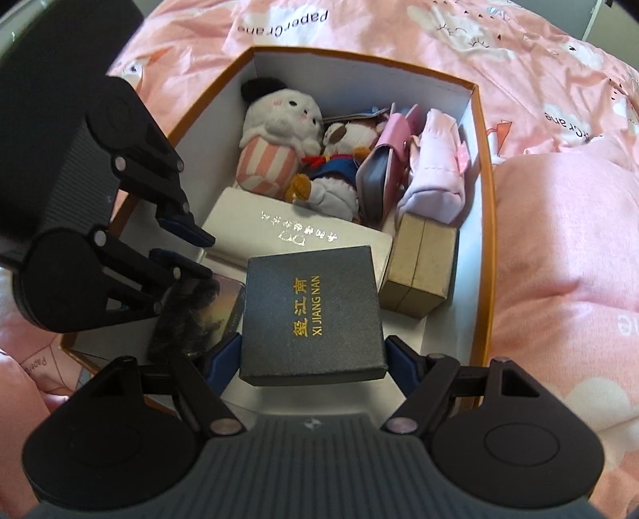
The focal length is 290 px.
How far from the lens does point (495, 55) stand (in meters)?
0.358

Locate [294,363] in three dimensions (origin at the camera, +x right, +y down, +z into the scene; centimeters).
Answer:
(-0.9, 4.0, 12.7)

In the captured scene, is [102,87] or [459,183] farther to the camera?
[459,183]

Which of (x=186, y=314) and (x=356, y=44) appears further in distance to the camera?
(x=356, y=44)

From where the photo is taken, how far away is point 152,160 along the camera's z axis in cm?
14.1

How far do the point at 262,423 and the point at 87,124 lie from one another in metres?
0.141

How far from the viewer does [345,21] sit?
0.332m

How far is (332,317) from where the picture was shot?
0.136 m

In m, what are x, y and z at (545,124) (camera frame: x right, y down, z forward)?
(0.334, -0.211, 0.299)

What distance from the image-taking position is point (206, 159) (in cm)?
22.5

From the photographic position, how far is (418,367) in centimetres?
9.6

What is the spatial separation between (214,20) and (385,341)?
595mm

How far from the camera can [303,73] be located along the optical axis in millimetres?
237

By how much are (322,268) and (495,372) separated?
9.6 cm

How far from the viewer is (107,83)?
0.098m

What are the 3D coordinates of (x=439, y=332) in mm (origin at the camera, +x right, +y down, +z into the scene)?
(85, 42, 189)

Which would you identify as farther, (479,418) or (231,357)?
(231,357)

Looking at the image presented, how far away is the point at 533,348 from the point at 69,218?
26.2 cm

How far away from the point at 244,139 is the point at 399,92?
146 mm

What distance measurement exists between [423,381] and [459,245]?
0.478 ft

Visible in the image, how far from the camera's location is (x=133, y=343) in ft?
0.613

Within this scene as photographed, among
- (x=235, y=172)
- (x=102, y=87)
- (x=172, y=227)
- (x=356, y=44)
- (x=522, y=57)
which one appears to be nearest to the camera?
(x=102, y=87)

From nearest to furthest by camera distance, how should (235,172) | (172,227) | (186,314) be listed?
(172,227), (186,314), (235,172)
